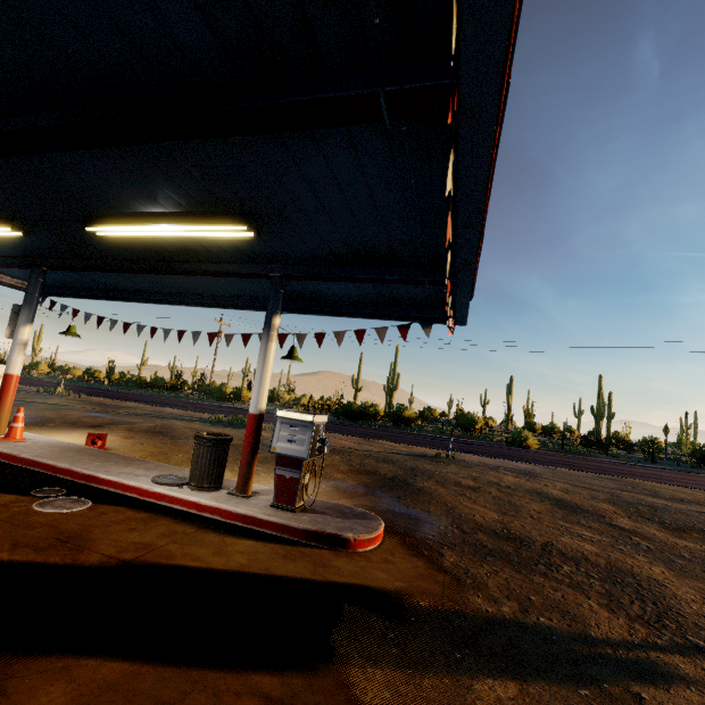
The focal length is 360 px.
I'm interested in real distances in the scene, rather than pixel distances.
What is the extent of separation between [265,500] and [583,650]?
447cm

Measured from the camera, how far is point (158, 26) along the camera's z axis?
7.93 feet

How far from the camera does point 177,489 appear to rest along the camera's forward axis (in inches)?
235

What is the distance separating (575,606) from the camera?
4.25m

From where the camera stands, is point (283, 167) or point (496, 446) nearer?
point (283, 167)

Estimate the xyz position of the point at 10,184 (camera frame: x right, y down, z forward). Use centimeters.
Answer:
(-470, -231, 496)

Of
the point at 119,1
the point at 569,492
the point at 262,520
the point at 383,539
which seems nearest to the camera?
the point at 119,1

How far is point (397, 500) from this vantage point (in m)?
7.77

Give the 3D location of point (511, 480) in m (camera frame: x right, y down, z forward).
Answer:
(4.60, 3.72, 10.63)

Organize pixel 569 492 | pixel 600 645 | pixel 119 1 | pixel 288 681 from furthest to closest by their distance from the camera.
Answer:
pixel 569 492 > pixel 600 645 > pixel 288 681 > pixel 119 1

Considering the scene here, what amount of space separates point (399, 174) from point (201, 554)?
478 centimetres

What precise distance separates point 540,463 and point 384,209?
14.1 m

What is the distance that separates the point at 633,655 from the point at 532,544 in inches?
106

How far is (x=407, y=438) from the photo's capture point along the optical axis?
19.0 m

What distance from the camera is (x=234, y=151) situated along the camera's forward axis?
11.8 ft

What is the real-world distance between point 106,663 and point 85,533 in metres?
2.42

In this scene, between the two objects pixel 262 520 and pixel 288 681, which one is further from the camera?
pixel 262 520

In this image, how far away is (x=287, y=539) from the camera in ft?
16.7

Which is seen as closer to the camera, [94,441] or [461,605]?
[461,605]

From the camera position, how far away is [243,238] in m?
5.70

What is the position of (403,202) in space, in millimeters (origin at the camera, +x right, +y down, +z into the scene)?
(568, -1691, 4119)

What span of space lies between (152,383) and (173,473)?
33.0 m

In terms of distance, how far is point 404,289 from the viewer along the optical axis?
280 inches
